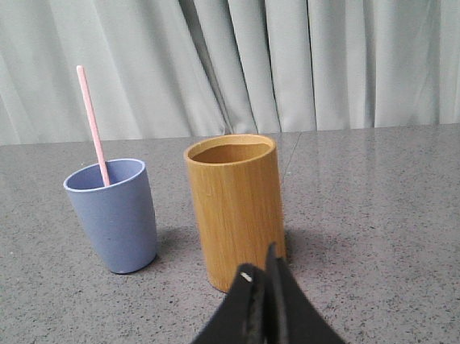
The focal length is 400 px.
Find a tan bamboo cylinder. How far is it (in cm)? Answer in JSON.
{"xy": [234, 176], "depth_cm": 31.8}
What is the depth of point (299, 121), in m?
0.782
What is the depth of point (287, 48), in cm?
72.5
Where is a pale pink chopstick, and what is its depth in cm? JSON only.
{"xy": [81, 74], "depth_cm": 42.6}
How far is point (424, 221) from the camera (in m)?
0.444
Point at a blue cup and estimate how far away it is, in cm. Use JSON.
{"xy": [115, 213], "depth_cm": 38.0}
